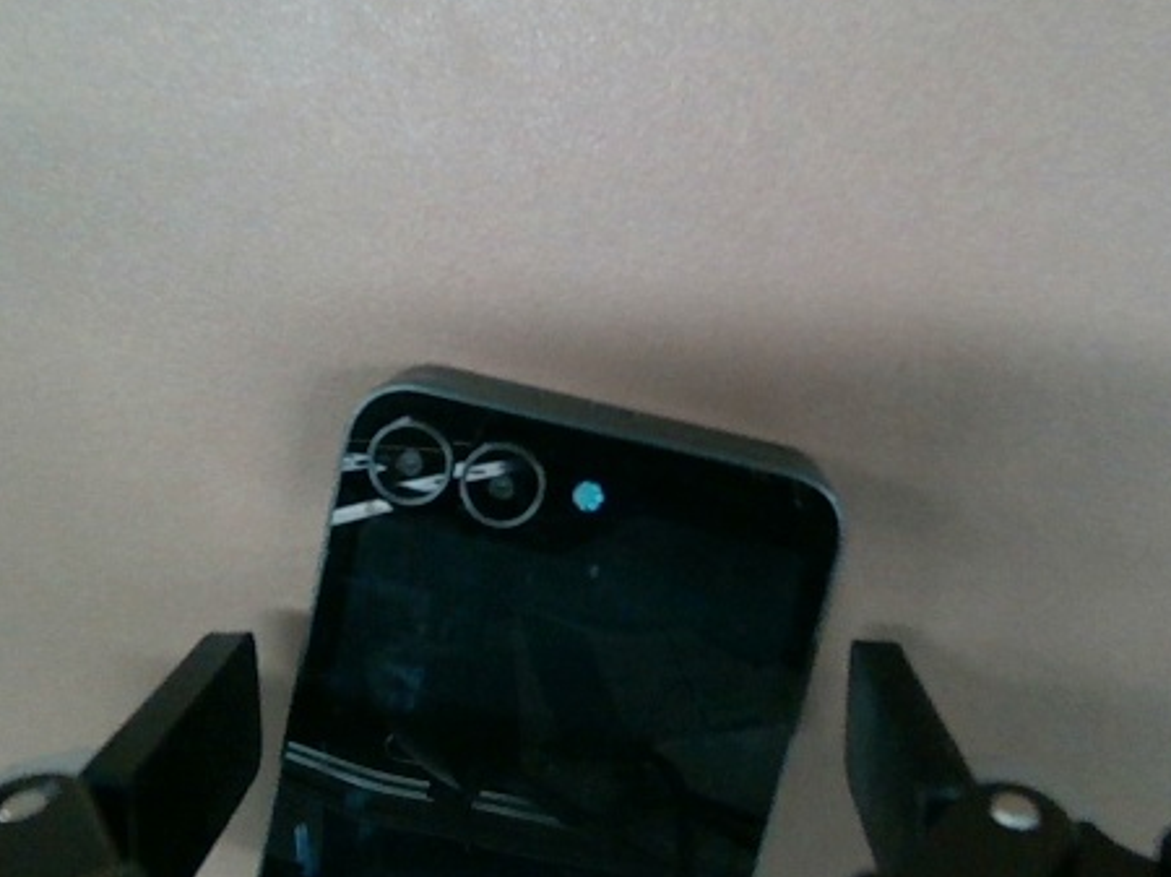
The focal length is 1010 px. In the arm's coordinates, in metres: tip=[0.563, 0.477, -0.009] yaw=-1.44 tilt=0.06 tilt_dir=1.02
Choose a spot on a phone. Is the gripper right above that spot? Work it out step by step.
Phone: pixel (555, 670)
Where the gripper would land: (562, 664)
Error right in the picture ≈ 0.002 m
Error up in the picture ≈ 0.009 m
Picture right, in the arm's axes = (cos(yaw), sin(yaw)) = (cos(-1.44), sin(-1.44)) = (0.130, -0.991)
Picture up, in the arm's axes = (-sin(yaw), cos(yaw)) = (0.991, 0.130)
Move = error right × picture right + error up × picture up = 0.002 × (0.130, -0.991) + 0.009 × (0.991, 0.130) = (0.009, -0.001) m
New position = tip + move = (0.563, 0.477) + (0.009, -0.001) = (0.572, 0.476) m
Length of the move = √(0.009² + (-0.001)²) = 0.009 m
Lined up (within 0.02 m)? 0.009 < 0.02, so yes
